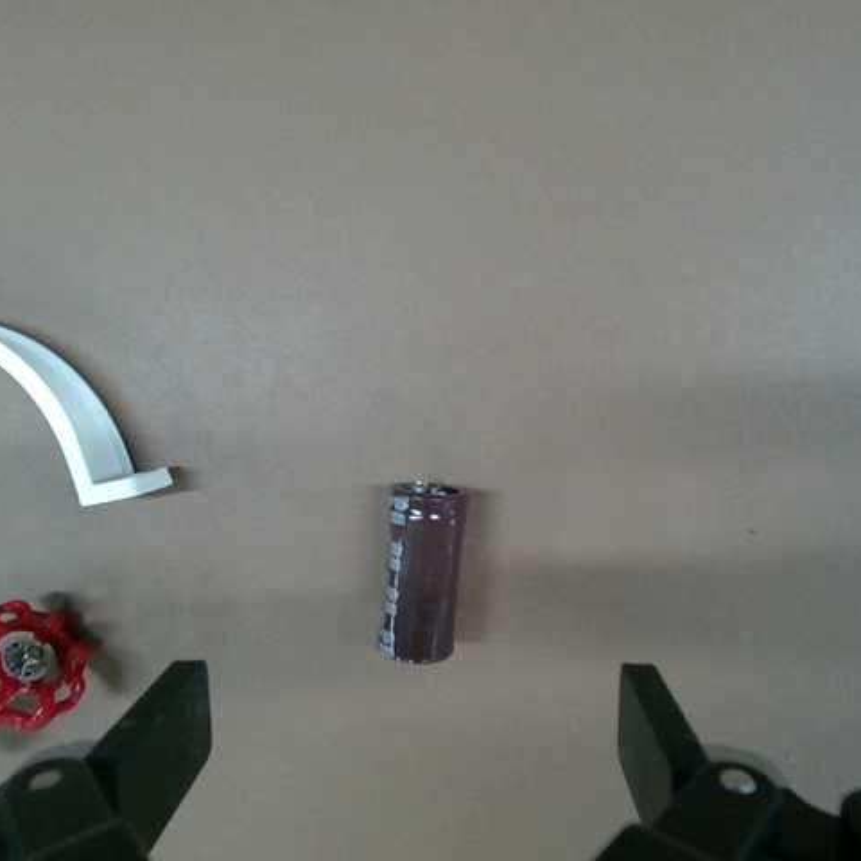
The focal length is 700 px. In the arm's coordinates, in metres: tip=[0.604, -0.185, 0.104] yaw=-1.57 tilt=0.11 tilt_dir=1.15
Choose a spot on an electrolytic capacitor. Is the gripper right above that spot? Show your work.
Electrolytic capacitor: pixel (426, 571)
Spot straight below the gripper: (453, 600)
Gap right in the image ≈ -0.009 m
Gap up in the image ≈ 0.012 m
Image right, in the arm's axes = (cos(yaw), sin(yaw)) = (cos(-1.57), sin(-1.57)) = (0.001, -1.000)
Image up, in the arm's axes = (-sin(yaw), cos(yaw)) = (1.000, 0.001)
Move = gap right × image right + gap up × image up = -0.009 × (0.001, -1.000) + 0.012 × (1.000, 0.001) = (0.012, 0.009) m
Goal = tip + move = (0.604, -0.185) + (0.012, 0.009) = (0.616, -0.176) m
Distance to move = √(0.012² + 0.009²) = 0.015 m
Lined up (within 0.02 m)? 0.015 < 0.02, so yes
